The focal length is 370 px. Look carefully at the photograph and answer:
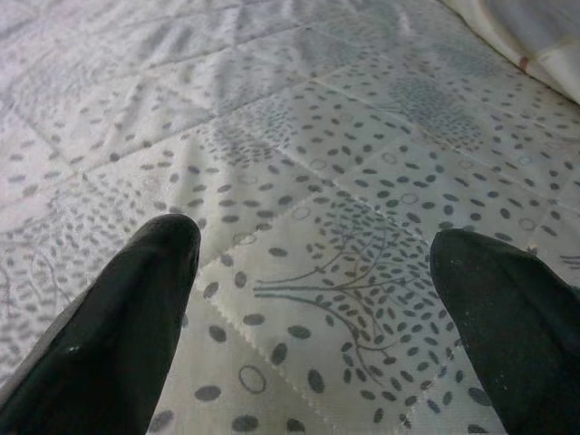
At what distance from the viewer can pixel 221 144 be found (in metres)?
0.241

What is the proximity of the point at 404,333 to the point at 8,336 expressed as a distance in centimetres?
16.0

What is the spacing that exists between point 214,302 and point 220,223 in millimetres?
47

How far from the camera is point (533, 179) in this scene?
0.241 metres

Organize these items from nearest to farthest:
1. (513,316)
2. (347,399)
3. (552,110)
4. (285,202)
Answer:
(513,316)
(347,399)
(285,202)
(552,110)

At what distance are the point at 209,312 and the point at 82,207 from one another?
0.098 m

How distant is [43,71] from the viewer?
303mm

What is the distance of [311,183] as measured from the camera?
0.219 meters

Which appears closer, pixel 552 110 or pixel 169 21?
pixel 552 110

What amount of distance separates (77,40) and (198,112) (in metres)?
0.188

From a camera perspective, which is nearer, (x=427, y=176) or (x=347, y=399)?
(x=347, y=399)

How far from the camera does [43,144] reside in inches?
9.14

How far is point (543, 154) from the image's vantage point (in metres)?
0.264

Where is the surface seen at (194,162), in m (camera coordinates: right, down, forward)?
(-0.061, -0.034, 0.226)

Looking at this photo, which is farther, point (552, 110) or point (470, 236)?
point (552, 110)

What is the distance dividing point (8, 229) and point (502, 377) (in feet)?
0.707

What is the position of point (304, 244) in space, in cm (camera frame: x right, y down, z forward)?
(0.6, 1.3, 18.5)

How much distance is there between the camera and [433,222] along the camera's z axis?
203 millimetres

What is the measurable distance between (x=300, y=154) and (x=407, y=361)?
141 millimetres

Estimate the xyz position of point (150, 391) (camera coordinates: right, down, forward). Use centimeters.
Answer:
(-2.8, 3.5, 7.3)

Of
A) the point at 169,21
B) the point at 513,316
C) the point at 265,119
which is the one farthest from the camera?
the point at 169,21

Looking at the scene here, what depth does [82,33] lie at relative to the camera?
365mm

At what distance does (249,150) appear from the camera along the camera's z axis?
238 mm
